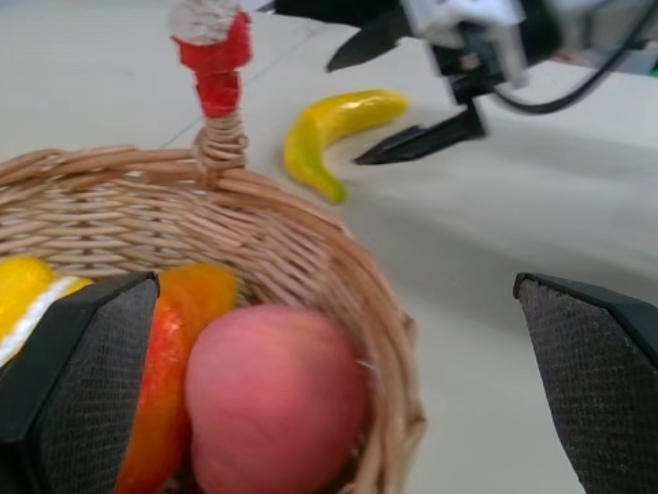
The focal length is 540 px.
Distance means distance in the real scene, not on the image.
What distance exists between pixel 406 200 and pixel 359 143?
0.302 feet

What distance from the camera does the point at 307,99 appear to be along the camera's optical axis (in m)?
0.508

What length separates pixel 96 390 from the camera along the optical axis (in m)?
0.071

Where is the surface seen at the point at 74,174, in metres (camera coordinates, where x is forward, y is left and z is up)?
(0.220, 0.107, 0.031)

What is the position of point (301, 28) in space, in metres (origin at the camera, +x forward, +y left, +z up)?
(0.709, 0.036, 0.288)

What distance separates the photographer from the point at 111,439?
7.6 centimetres

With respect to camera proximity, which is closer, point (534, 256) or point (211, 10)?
point (211, 10)

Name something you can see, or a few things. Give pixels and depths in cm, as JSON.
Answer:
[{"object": "pink peach", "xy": [275, 403], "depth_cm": 16.9}]

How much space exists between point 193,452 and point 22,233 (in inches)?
4.81

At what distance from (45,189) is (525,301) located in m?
0.195

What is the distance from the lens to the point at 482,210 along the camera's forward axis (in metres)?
0.379

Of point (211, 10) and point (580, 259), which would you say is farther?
point (580, 259)

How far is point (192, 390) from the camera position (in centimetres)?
17.8

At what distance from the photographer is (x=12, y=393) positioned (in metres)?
0.060

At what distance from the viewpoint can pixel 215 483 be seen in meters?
0.170

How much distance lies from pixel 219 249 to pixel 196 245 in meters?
0.012

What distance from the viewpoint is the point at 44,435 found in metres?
0.058

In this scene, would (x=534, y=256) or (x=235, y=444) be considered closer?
(x=235, y=444)
